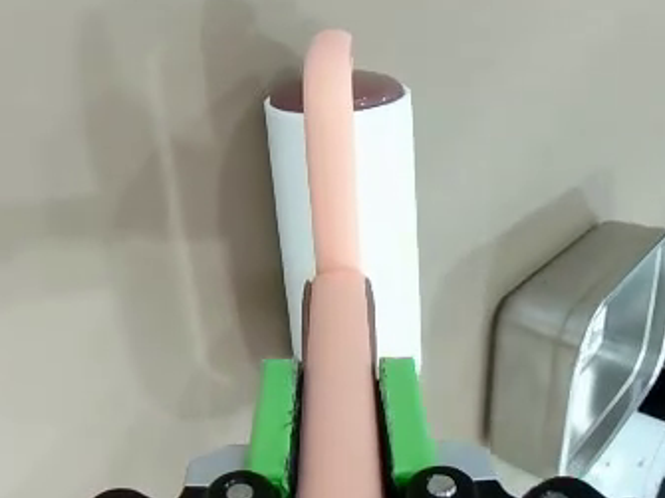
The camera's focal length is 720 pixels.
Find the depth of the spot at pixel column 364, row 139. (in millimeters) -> 188 mm.
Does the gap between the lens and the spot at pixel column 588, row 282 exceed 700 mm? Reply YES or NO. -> NO.
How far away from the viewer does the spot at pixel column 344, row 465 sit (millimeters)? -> 120 mm.
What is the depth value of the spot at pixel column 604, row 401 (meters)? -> 0.465 m.
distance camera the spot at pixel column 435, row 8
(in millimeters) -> 278 mm.
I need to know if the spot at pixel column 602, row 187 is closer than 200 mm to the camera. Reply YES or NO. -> NO.
